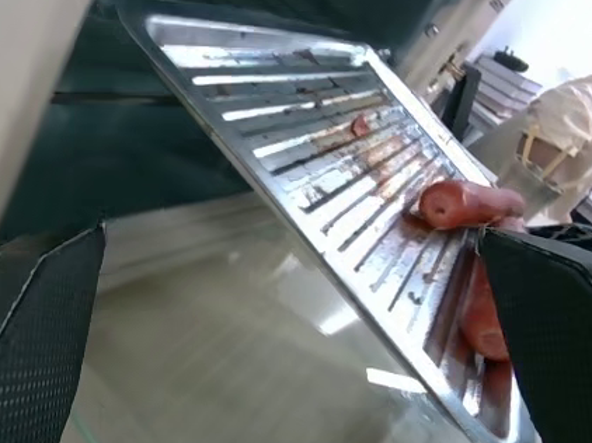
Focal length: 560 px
Q1. Check whether the width of the sausage seen at column 452, row 205 is under 2 inches. Reply YES or NO.
A1. YES

